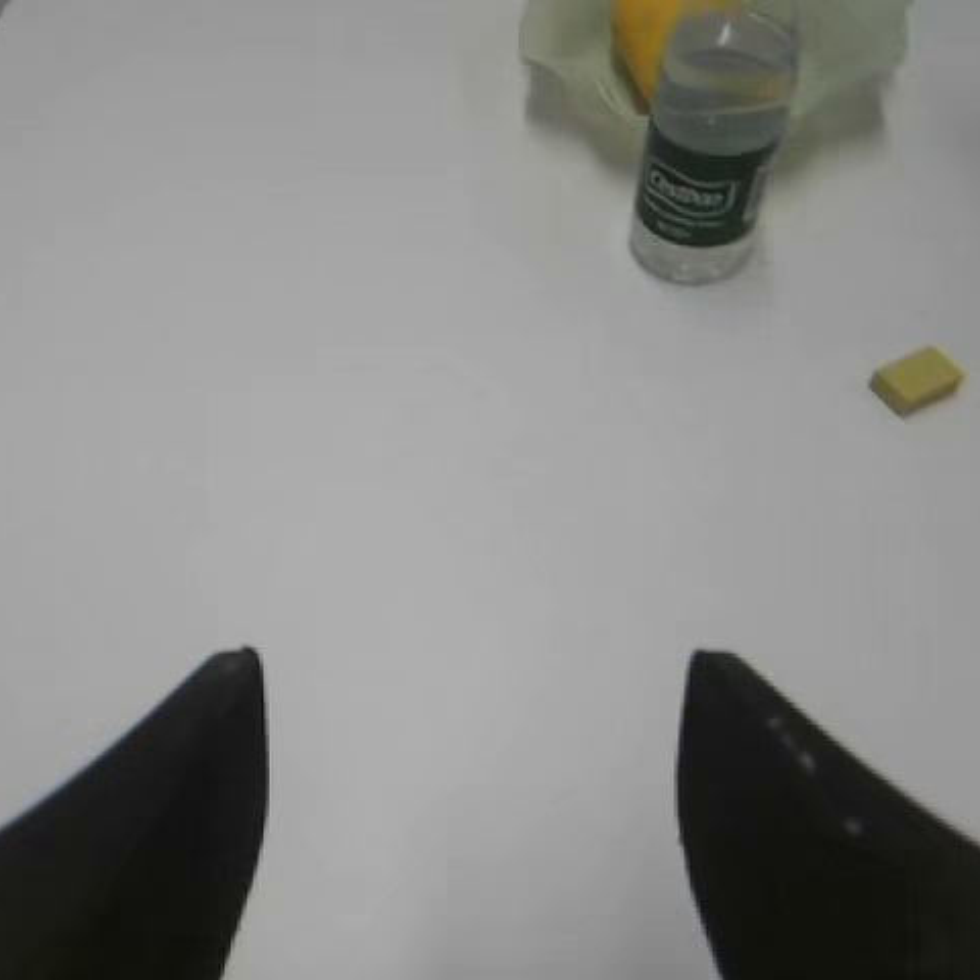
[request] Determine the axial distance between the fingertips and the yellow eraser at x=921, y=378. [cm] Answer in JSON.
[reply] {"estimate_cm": 31.1}
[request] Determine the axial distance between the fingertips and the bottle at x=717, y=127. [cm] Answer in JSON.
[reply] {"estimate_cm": 33.5}
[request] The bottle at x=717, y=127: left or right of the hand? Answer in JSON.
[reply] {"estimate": "right"}
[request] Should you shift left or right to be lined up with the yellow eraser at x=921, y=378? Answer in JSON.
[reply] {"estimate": "right"}
